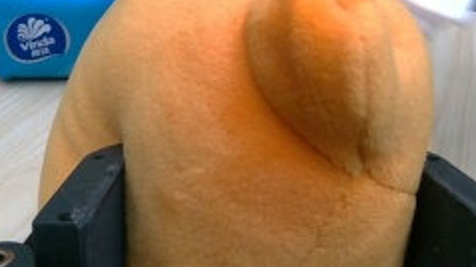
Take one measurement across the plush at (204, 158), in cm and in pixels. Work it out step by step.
Actual size ≈ 7.6 cm
Endpoints: (50, 134), (415, 193)
Size in pixels = √((415 − 50)² + (193 − 134)²) = 370 px
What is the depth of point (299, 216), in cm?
7.1
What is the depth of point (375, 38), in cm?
6.3
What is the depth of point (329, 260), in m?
0.071
